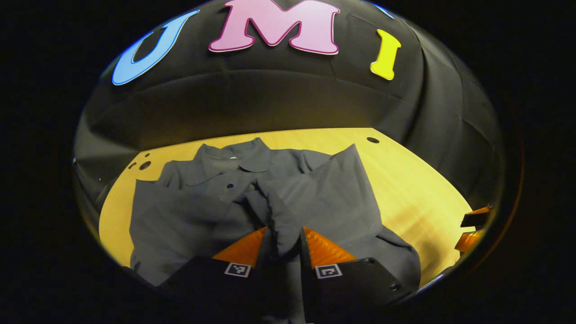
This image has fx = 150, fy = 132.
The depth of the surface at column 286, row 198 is 9.5 in.
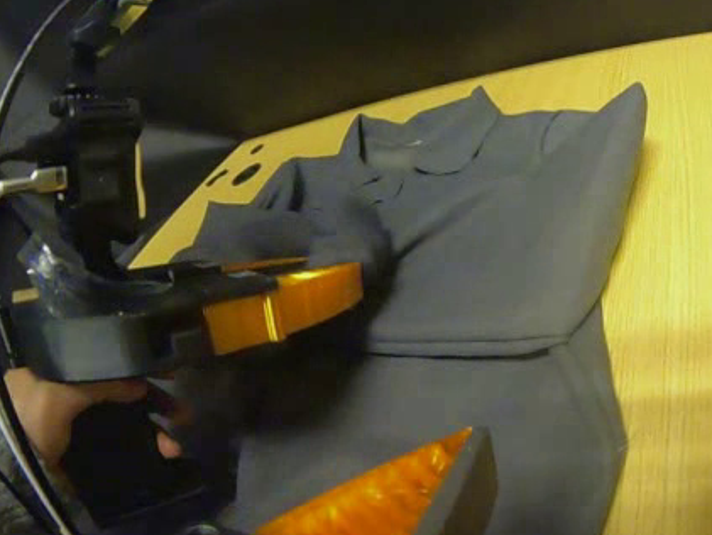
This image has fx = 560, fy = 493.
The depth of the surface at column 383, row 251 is 15.9 in.
